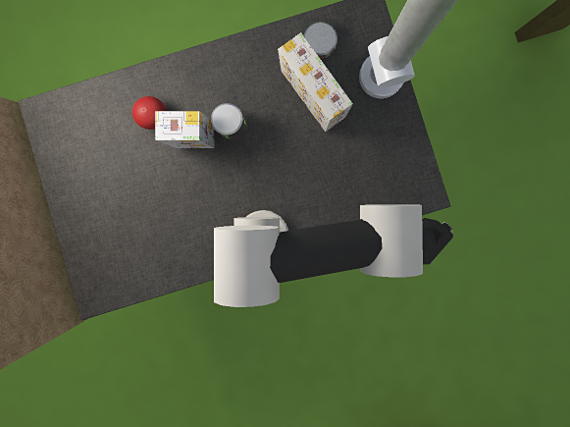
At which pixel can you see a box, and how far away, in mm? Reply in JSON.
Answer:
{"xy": [313, 82], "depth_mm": 929}

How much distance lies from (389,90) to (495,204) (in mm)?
1227

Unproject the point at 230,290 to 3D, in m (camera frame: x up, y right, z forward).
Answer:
(-0.105, -0.076, 0.620)

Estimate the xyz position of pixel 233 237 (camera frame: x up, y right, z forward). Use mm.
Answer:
(-32, -72, 615)

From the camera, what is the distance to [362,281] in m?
2.053

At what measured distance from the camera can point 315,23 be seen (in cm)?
105.9

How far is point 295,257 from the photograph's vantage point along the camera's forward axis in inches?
25.11

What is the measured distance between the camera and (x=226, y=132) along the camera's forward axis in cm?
100.2

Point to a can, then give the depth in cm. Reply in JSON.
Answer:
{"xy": [229, 122], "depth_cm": 100.0}

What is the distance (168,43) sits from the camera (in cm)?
204.1

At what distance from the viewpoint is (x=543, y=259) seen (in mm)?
2018

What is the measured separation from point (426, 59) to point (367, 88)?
44.25 inches

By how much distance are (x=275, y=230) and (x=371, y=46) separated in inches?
21.27

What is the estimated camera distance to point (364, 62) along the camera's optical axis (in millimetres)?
1059

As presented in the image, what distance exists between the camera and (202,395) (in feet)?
6.897

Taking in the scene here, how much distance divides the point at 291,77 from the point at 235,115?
6.27 inches
